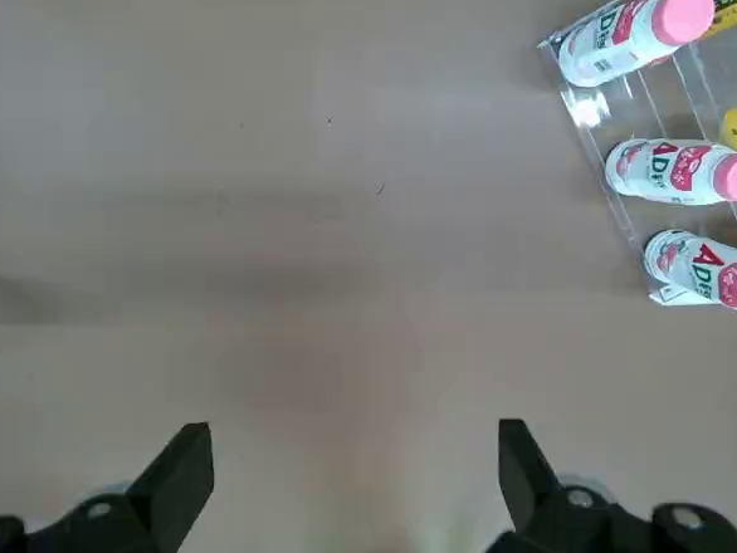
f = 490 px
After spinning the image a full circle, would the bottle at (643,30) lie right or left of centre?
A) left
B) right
B) right
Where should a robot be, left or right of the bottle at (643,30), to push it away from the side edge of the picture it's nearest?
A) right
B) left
A) right
